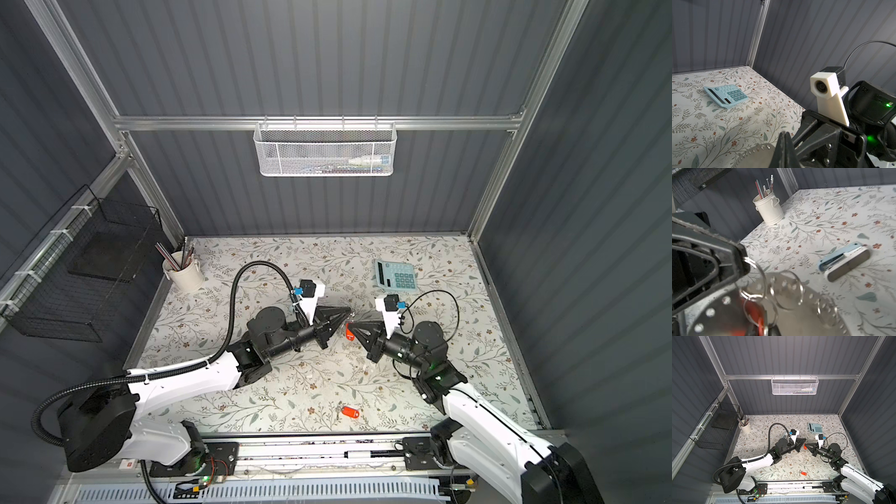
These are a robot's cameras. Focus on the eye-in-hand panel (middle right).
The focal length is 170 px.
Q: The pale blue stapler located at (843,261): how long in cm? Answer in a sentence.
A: It's about 10.1 centimeters long.
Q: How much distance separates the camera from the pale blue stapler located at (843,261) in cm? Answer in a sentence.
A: It's 34.6 centimeters away.
